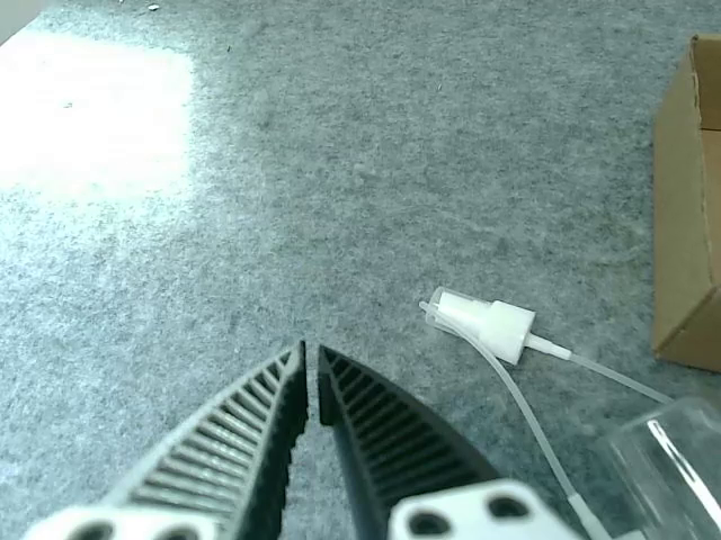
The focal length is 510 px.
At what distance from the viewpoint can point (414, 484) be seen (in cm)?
8.4

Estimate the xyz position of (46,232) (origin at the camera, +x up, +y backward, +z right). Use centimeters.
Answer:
(2.3, -28.6, -17.6)

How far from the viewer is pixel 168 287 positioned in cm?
25.5

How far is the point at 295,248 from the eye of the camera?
260 mm

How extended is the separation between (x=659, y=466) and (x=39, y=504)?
0.778 ft

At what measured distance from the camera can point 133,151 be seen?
1.043ft

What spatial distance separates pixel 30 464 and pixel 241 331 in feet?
0.329

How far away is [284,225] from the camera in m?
0.269

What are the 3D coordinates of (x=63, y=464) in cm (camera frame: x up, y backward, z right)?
(-7.9, -20.9, -12.2)

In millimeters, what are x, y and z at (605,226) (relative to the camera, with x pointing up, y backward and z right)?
(23, -247, 119)

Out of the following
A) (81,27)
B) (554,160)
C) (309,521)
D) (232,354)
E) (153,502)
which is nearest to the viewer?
(153,502)

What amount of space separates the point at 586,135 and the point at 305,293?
17.9 centimetres

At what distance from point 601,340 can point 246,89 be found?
0.875 ft

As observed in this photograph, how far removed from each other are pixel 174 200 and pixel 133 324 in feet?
0.261

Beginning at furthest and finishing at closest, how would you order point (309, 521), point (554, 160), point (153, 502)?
point (554, 160), point (309, 521), point (153, 502)

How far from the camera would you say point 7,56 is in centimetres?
40.2

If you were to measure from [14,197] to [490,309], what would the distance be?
0.285 metres

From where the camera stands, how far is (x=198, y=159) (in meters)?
0.307

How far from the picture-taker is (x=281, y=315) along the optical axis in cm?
23.8

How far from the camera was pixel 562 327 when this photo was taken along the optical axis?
0.718 feet

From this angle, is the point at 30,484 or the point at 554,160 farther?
the point at 554,160

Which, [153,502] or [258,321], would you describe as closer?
[153,502]
